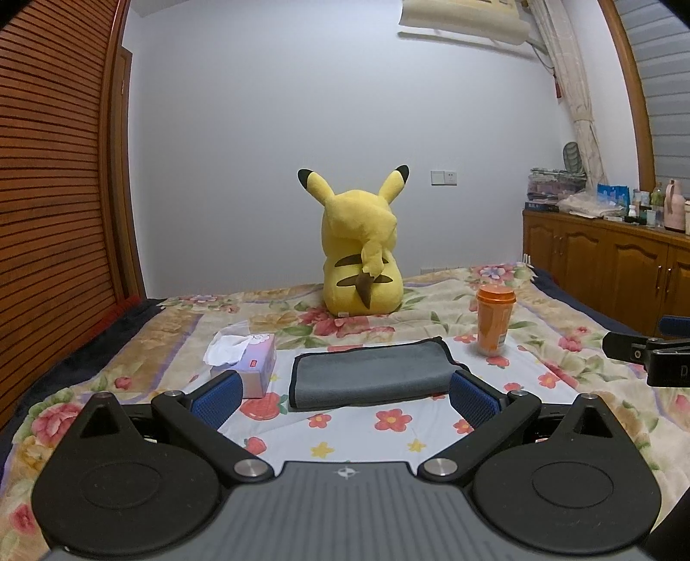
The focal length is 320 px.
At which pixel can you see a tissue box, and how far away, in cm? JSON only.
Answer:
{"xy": [250, 363], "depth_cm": 51.1}

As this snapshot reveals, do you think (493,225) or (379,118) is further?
(493,225)

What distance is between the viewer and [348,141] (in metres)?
1.700

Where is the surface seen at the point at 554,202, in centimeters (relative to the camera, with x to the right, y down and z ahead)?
(123.7, -58.0, 158.1)

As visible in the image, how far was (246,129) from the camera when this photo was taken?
161.5cm

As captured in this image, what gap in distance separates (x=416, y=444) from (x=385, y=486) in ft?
1.238

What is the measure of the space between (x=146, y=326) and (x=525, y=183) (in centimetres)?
221.6

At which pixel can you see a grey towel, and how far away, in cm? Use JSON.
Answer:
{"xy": [371, 373], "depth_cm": 54.5}

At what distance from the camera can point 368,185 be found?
1789 mm

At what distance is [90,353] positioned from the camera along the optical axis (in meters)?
0.574

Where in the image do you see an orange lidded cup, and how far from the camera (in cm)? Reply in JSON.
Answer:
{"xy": [494, 319], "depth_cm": 57.2}

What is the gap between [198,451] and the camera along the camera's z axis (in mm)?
65

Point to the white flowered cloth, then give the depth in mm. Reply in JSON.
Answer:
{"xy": [388, 427], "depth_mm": 427}

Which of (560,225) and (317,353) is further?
(560,225)

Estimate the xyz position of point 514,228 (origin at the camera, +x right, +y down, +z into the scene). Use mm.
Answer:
(1107, -473, 1917)

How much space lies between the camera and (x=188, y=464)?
0.182 ft

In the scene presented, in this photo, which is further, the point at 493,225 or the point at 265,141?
the point at 493,225

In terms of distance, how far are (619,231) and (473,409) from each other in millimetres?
1556

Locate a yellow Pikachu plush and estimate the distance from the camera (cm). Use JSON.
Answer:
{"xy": [360, 259], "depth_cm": 87.9}

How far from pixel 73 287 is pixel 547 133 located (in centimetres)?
264.0

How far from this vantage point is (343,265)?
893 mm

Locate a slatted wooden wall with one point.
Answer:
[52,194]

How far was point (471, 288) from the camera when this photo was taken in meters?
1.060
